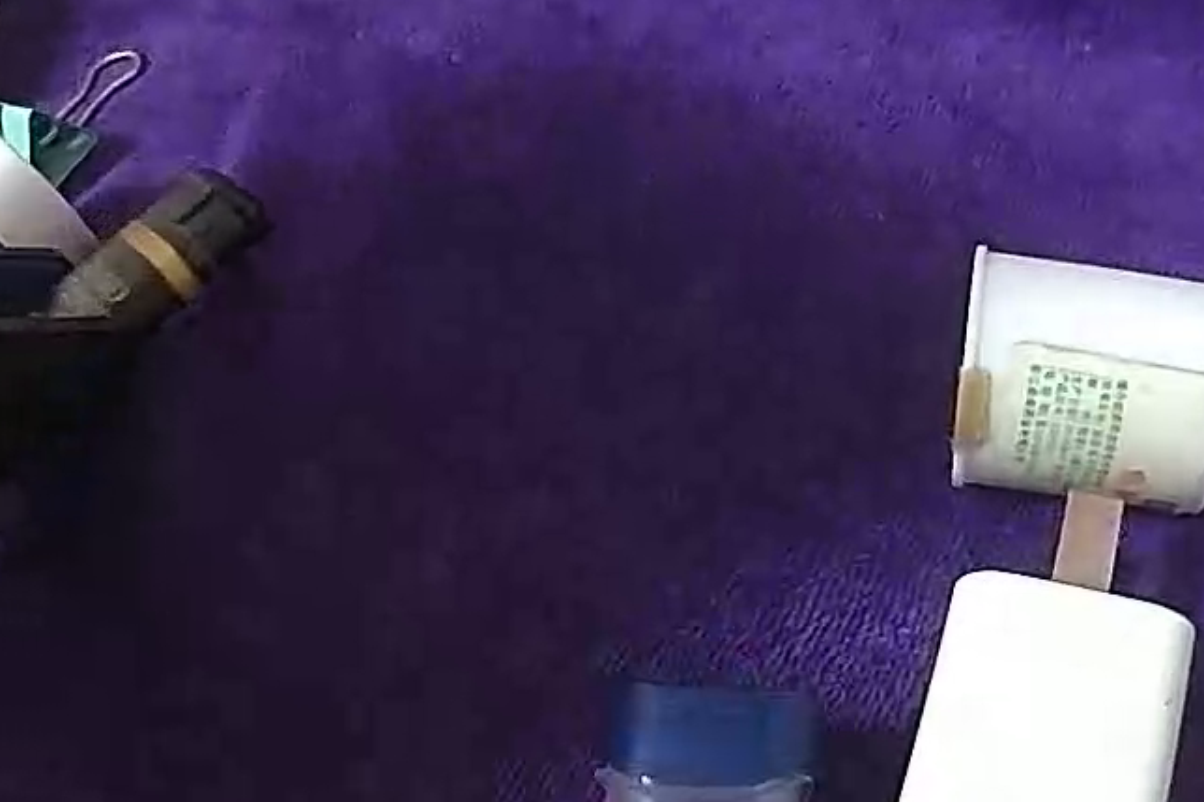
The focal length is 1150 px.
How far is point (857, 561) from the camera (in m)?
0.143
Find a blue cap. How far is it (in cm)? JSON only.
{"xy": [670, 733], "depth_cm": 10.3}
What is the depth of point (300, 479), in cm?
16.5
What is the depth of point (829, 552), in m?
0.144
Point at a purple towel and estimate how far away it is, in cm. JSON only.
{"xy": [629, 118], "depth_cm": 18.4}
